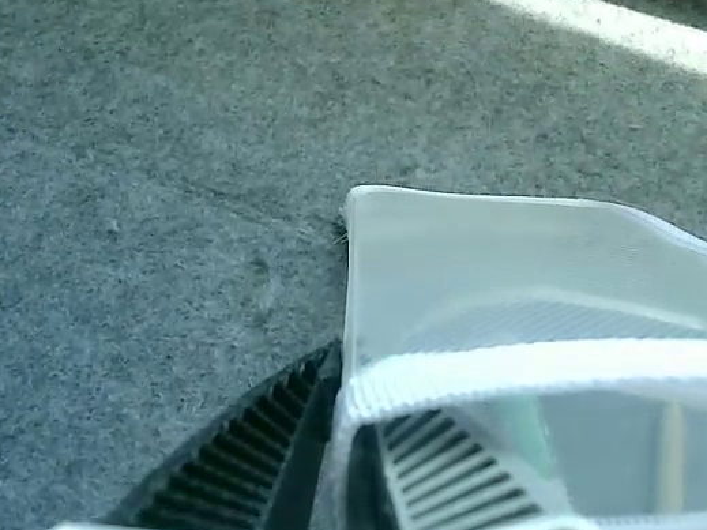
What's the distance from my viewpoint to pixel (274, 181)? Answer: approx. 12 in
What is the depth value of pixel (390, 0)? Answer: approx. 14 in
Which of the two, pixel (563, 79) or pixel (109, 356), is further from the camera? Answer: pixel (563, 79)
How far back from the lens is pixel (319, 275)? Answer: approx. 11 in
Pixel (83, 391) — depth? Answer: approx. 11 in
